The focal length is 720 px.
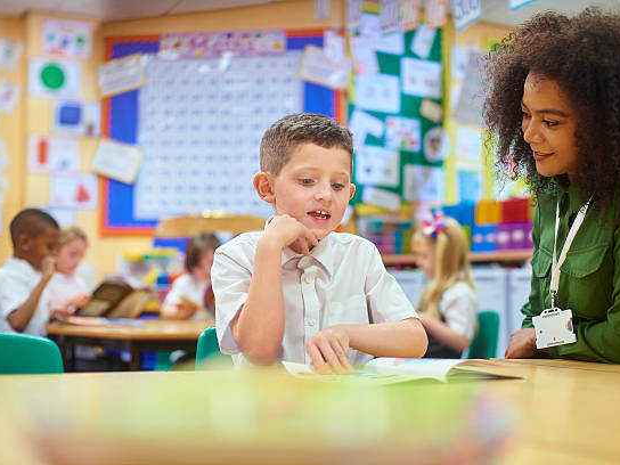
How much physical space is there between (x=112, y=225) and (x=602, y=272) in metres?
4.99

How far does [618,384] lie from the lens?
86 cm

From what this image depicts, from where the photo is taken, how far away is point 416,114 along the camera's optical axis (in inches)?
219

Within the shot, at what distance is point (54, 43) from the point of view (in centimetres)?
573

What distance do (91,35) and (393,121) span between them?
8.36ft

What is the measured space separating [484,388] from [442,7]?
3.88 meters

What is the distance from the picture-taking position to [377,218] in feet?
17.6

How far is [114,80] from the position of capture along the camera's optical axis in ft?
19.1

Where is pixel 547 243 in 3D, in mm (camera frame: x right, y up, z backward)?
(463, -21, -1388)

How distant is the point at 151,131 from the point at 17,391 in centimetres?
526

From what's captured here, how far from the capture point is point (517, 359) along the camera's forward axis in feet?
4.03

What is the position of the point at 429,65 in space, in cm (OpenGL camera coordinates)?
(93, 130, -558)

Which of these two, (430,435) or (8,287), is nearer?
(430,435)

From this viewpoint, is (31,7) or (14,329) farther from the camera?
(31,7)

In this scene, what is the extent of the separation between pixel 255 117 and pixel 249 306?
4790mm

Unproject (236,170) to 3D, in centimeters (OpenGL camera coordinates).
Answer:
(-59, 50, -574)

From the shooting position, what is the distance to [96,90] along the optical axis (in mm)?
5869

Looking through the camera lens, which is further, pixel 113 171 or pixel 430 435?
pixel 113 171

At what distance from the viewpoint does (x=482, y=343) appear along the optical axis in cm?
273

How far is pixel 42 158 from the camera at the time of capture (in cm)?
570

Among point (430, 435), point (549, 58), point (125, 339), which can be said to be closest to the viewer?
point (430, 435)

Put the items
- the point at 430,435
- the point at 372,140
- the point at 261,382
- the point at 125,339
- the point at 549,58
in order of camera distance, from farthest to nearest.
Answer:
1. the point at 372,140
2. the point at 125,339
3. the point at 549,58
4. the point at 261,382
5. the point at 430,435

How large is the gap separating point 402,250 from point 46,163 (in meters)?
2.88
